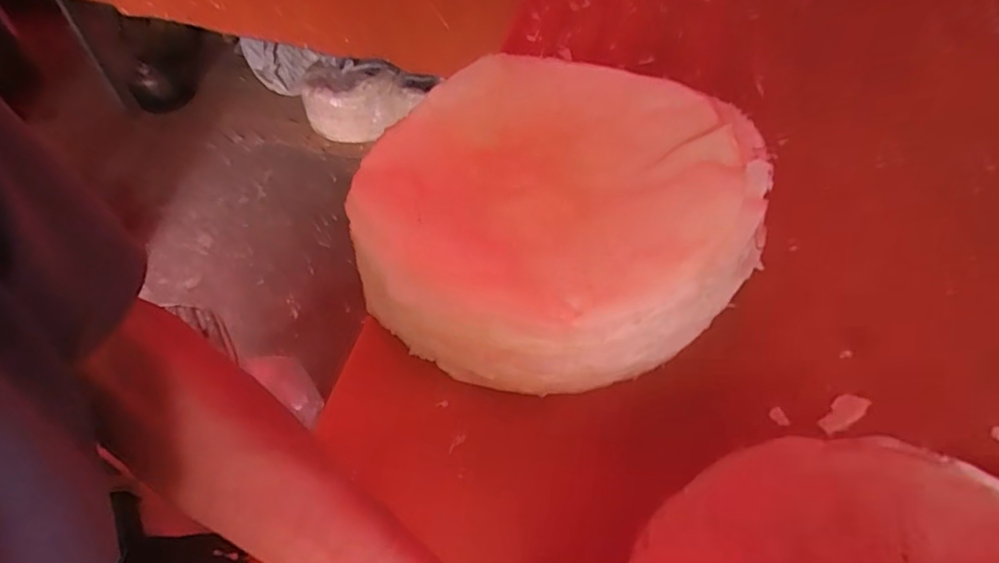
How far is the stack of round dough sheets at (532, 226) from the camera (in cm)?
53.2
